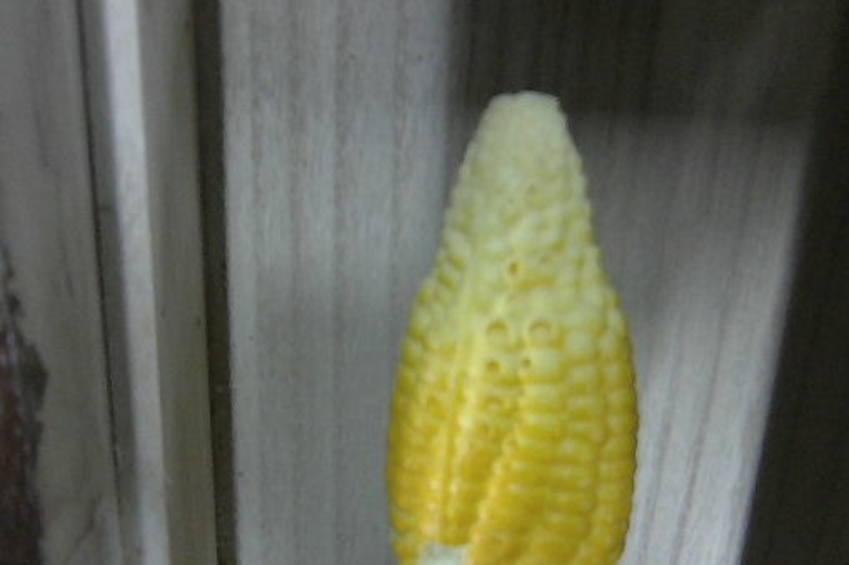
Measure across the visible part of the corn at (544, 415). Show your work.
Actual span ≈ 4.0 cm
Edge pixels: (390, 406), (636, 421)
Span in pixels = √((636 − 390)² + (421 − 406)²) = 246 px
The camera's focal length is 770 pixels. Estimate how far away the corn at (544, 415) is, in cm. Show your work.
Depth = focal length × actual span / span in pixels = 770 × 4.0 / 246 = 12.5 cm
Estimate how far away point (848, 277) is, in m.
0.184
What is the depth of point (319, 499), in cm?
19.6
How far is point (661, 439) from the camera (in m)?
0.193
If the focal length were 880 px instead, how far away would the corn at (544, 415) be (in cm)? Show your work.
Depth = focal length × actual span / span in pixels = 880 × 4.0 / 246 = 14.3 cm
